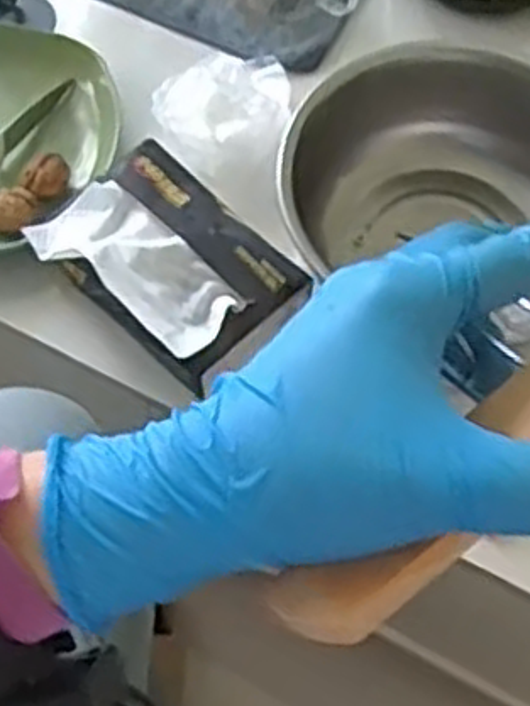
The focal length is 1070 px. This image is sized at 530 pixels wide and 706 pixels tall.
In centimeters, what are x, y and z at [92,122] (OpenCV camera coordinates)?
(-12.5, -16.7, 76.4)

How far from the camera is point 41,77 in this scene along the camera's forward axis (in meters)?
0.801

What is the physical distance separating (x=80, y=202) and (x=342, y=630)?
45.9 centimetres

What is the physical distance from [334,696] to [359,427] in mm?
799

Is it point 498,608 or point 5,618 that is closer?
point 5,618

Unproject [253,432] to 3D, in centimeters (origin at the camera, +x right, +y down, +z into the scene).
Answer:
(-0.3, 2.0, 27.7)

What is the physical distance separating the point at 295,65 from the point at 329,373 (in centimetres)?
58.1

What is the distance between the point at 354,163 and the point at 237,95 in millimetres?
94

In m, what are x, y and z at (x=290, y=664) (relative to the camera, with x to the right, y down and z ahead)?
(0.023, 0.287, 1.004)

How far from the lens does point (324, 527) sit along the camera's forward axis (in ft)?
0.909

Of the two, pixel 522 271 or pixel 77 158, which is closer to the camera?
pixel 522 271

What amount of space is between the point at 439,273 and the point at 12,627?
15.0 cm

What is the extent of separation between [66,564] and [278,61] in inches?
23.81

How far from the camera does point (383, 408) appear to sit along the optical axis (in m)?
0.271

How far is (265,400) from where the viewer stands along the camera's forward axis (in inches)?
10.97

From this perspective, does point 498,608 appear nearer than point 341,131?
No

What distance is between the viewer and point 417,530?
10.83 inches

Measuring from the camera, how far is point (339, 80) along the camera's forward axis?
2.346 ft

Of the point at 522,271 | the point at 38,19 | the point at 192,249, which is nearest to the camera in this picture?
the point at 522,271

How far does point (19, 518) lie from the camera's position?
27.6 centimetres

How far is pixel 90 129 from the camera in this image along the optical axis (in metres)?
0.762

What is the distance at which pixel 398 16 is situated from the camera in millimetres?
892

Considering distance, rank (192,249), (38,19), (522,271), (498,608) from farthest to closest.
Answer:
1. (498,608)
2. (38,19)
3. (192,249)
4. (522,271)
